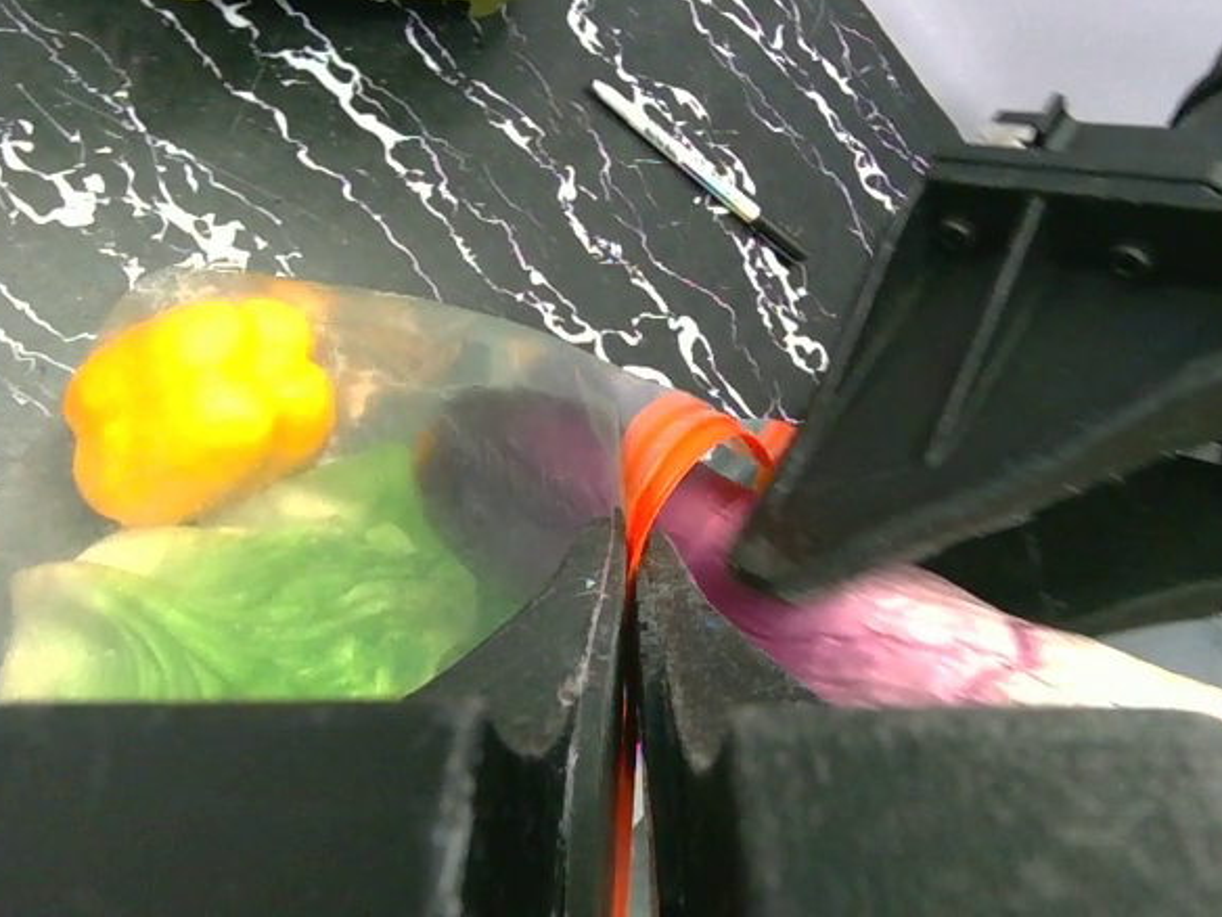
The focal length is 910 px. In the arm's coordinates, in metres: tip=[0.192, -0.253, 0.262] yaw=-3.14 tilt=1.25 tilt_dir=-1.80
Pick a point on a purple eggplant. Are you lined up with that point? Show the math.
Purple eggplant: pixel (911, 641)
Spot straight below the gripper: (274, 630)
Offset right in the image ≈ 0.041 m
Offset up in the image ≈ -0.016 m
Image right, in the arm's axes = (cos(yaw), sin(yaw)) = (cos(-3.14), sin(-3.14)) = (-1.000, -0.002)
Image up, in the arm's axes = (-sin(yaw), cos(yaw)) = (0.002, -1.000)
Move = offset right * image right + offset up * image up = 0.041 * (-1.000, -0.002) + (-0.016) * (0.002, -1.000) = (-0.041, 0.016) m
Target = tip + move = (0.192, -0.253) + (-0.041, 0.016) = (0.151, -0.237) m
Length of the move = sqrt((-0.041)^2 + 0.016^2) = 0.044 m
Lined up (within 0.02 m)? 0.044 >= 0.02, so no
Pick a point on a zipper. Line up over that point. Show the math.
Zipper: pixel (670, 446)
Spot straight below the gripper: (274, 630)
Offset right in the image ≈ -0.007 m, after correcting for the viewing angle (in raw pixels, the point is right of the landing spot)
Offset up in the image ≈ 0.009 m
Image right, in the arm's axes = (cos(yaw), sin(yaw)) = (cos(-3.14), sin(-3.14)) = (-1.000, -0.002)
Image up, in the arm's axes = (-sin(yaw), cos(yaw)) = (0.002, -1.000)
Move = offset right * image right + offset up * image up = -0.007 * (-1.000, -0.002) + 0.009 * (0.002, -1.000) = (0.007, -0.009) m
Target = tip + move = (0.192, -0.253) + (0.007, -0.009) = (0.199, -0.262) m
Length of the move = sqrt(0.007^2 + (-0.009)^2) = 0.011 m
Lined up already (within 0.02 m)? 0.011 < 0.02, so yes
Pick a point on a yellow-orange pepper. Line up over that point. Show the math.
Yellow-orange pepper: pixel (197, 405)
Spot straight below the gripper: (274, 630)
Offset right in the image ≈ -0.050 m
Offset up in the image ≈ 0.056 m
Image right, in the arm's axes = (cos(yaw), sin(yaw)) = (cos(-3.14), sin(-3.14)) = (-1.000, -0.002)
Image up, in the arm's axes = (-sin(yaw), cos(yaw)) = (0.002, -1.000)
Move = offset right * image right + offset up * image up = -0.050 * (-1.000, -0.002) + 0.056 * (0.002, -1.000) = (0.050, -0.056) m
Target = tip + move = (0.192, -0.253) + (0.050, -0.056) = (0.242, -0.309) m
Length of the move = sqrt(0.050^2 + (-0.056)^2) = 0.075 m
Lined up already (within 0.02 m)? 0.075 >= 0.02, so no
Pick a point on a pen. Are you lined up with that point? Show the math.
Pen: pixel (693, 168)
Spot straight below the gripper: (274, 630)
Offset right in the image ≈ 0.197 m
Offset up in the image ≈ 0.272 m
Image right, in the arm's axes = (cos(yaw), sin(yaw)) = (cos(-3.14), sin(-3.14)) = (-1.000, -0.002)
Image up, in the arm's axes = (-sin(yaw), cos(yaw)) = (0.002, -1.000)
Move = offset right * image right + offset up * image up = 0.197 * (-1.000, -0.002) + 0.272 * (0.002, -1.000) = (-0.196, -0.272) m
Target = tip + move = (0.192, -0.253) + (-0.196, -0.272) = (-0.004, -0.525) m
Length of the move = sqrt((-0.196)^2 + (-0.272)^2) = 0.335 m
Lined up (within 0.02 m)? 0.335 >= 0.02, so no
